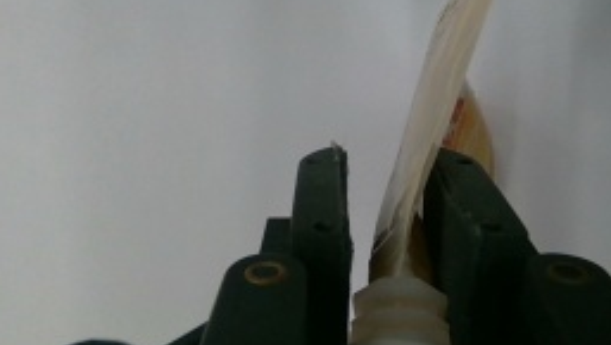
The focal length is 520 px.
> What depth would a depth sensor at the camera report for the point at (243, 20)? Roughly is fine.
0.26 m
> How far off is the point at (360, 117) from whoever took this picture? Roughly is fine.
0.24 m
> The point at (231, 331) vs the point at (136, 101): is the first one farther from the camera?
nope
